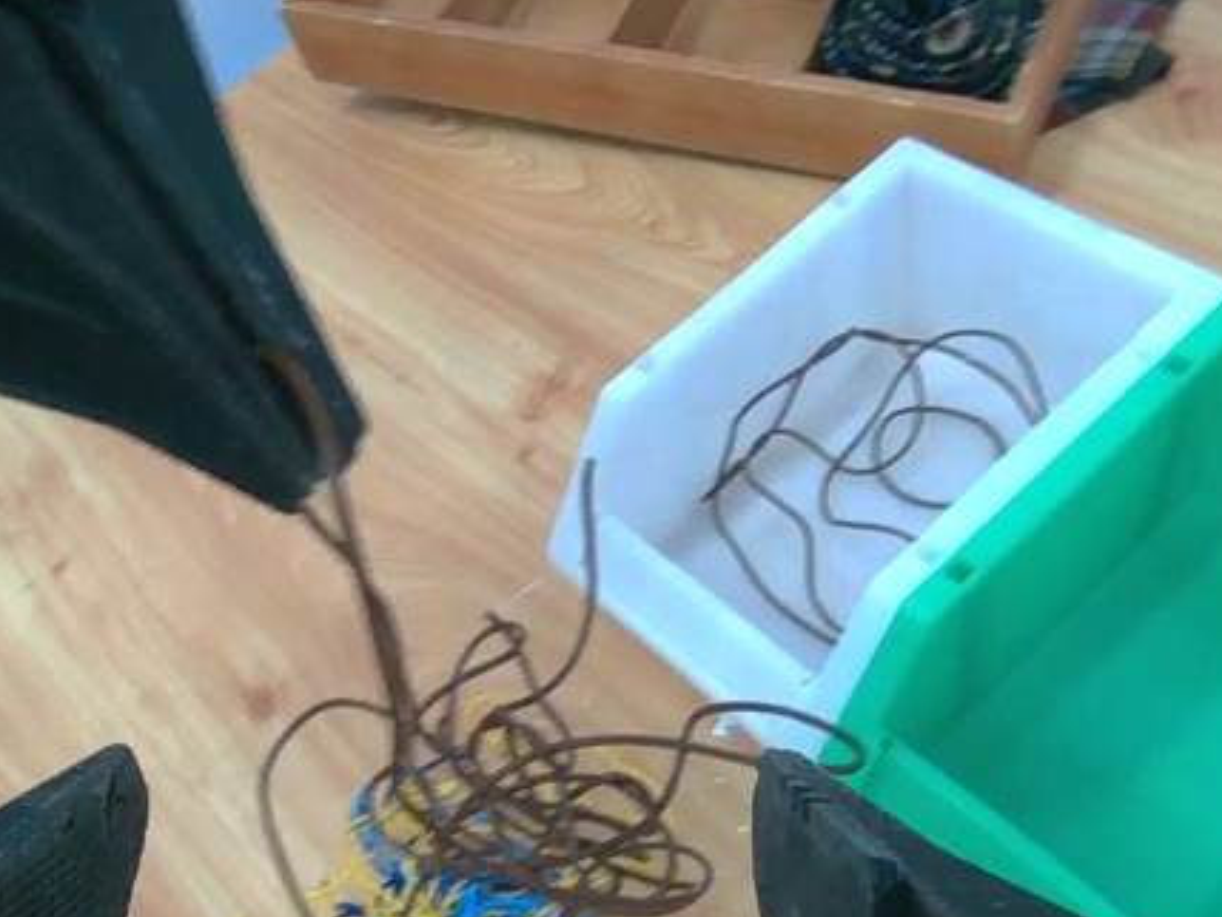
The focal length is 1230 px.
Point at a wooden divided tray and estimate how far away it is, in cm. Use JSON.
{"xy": [639, 44], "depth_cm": 54.3}
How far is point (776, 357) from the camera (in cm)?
41.8
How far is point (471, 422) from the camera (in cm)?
50.6
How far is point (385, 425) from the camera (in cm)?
51.8
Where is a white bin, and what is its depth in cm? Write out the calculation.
Pixel: (932, 252)
Edges: (640, 637), (1047, 199)
Size in pixels = sqrt((1047 - 640)^2 + (637 - 199)^2) = 598 px
Physical size ≈ 18.7 cm
Depth = focal length * physical size / size in pixels = 1230 * 18.7 / 598 = 38.5 cm
